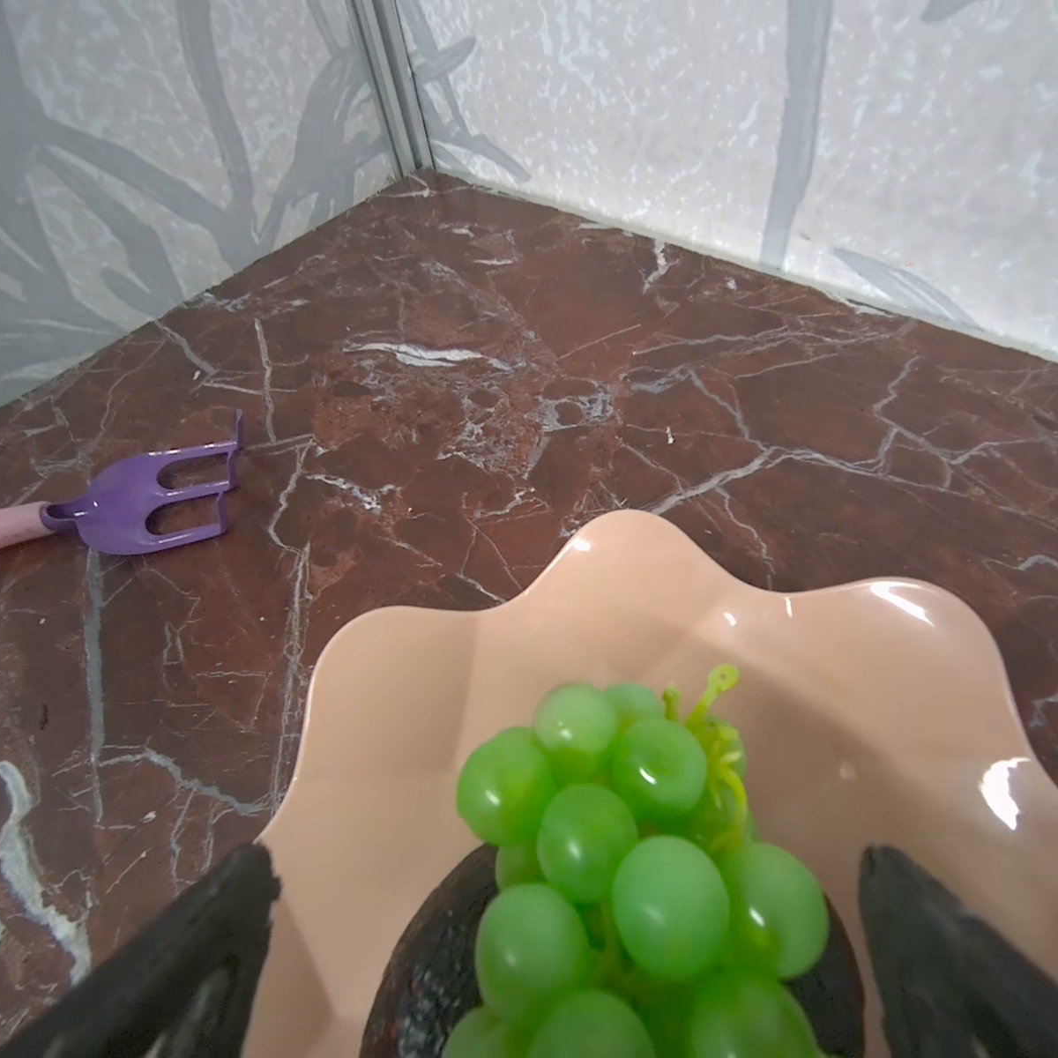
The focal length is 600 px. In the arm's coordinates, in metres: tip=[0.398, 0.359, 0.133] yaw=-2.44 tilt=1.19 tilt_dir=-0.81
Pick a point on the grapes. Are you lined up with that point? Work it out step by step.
Grapes: at (648, 880)
Where the gripper would land if lowered straight down: (556, 883)
Offset right in the picture ≈ 0.015 m
Offset up in the picture ≈ -0.001 m
Picture right, in the arm's axes = (cos(yaw), sin(yaw)) = (cos(-2.44), sin(-2.44)) = (-0.764, -0.645)
Picture up, in the arm's axes = (-sin(yaw), cos(yaw)) = (0.645, -0.764)
Move = offset right · picture right + offset up · picture up = 0.015 · (-0.764, -0.645) + (-0.001) · (0.645, -0.764) = (-0.012, -0.009) m
New position = tip + move = (0.398, 0.359) + (-0.012, -0.009) = (0.386, 0.350) m
Length of the move = √((-0.012)² + (-0.009)²) = 0.015 m
Lined up (within 0.02 m)? 0.015 < 0.02, so yes
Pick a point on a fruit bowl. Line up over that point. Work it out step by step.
Fruit bowl: at (877, 659)
Where the gripper would land if lowered straight down: (556, 883)
Offset right in the picture ≈ 0.090 m
Offset up in the picture ≈ 0.066 m
Picture right, in the arm's axes = (cos(yaw), sin(yaw)) = (cos(-2.44), sin(-2.44)) = (-0.764, -0.645)
Picture up, in the arm's axes = (-sin(yaw), cos(yaw)) = (0.645, -0.764)
Move = offset right · picture right + offset up · picture up = 0.090 · (-0.764, -0.645) + 0.066 · (0.645, -0.764) = (-0.026, -0.108) m
New position = tip + move = (0.398, 0.359) + (-0.026, -0.108) = (0.372, 0.251) m
Length of the move = √((-0.026)² + (-0.108)²) = 0.111 m
Already lined up (within 0.02 m)? 0.111 ≥ 0.02, so no
